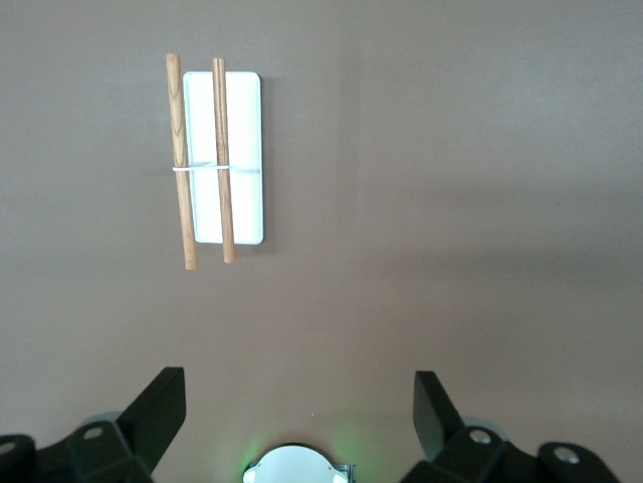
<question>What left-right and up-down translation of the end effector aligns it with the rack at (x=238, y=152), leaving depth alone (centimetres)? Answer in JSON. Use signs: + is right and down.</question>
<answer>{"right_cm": -11.2, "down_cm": -16.0}</answer>
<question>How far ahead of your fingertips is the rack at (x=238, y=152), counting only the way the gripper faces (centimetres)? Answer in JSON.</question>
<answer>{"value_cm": 40.3}</answer>
